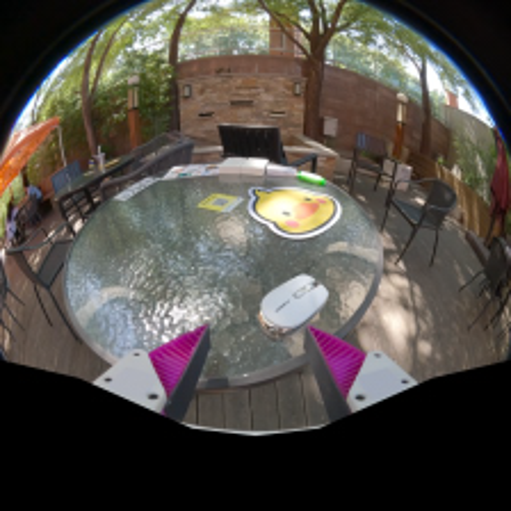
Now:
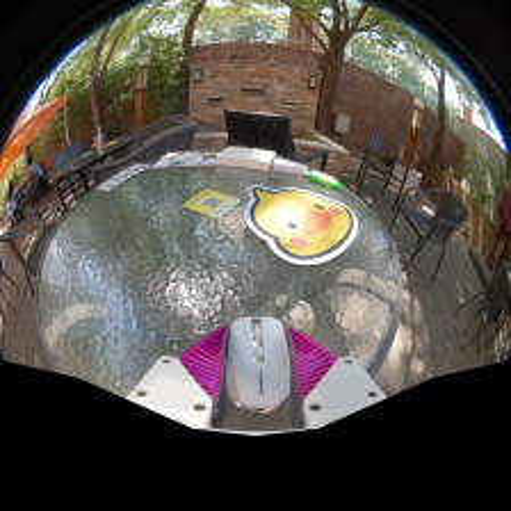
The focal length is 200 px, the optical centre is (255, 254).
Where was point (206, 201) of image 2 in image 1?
[215, 202]
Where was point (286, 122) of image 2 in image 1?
[275, 131]
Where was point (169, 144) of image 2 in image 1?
[170, 160]
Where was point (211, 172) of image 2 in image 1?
[214, 180]
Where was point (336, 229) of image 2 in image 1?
[322, 213]
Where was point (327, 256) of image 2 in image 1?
[316, 232]
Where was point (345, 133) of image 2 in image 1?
[334, 136]
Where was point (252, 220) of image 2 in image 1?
[254, 211]
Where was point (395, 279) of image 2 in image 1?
[376, 247]
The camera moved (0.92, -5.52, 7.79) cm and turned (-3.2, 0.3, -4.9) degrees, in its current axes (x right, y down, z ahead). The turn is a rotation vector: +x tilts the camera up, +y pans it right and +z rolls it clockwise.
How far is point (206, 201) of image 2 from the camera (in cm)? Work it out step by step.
Same point in image 1: (215, 202)
Lens distortion: small
Without the rotation = (215, 202) rotated by (3.2, -0.3, 4.9) degrees = (218, 186)
Parallax in y = 186 - 201 = -15 px
Pixels from centre = 186 - 254 = -68 px
Depth = (focal length × move down - pixels from centre × move ahead) / parallax = (200 × (-5.52) - (-68) × 7.79) / (-15) = (-1104 - (-529.72)) / (-15) = -574.28 / (-15) = 38.3 cm
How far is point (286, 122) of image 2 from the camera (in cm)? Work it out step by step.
Same point in image 1: (275, 131)
Lens distortion: too large to triangulate
Depth by eye ≈ 80.1 cm
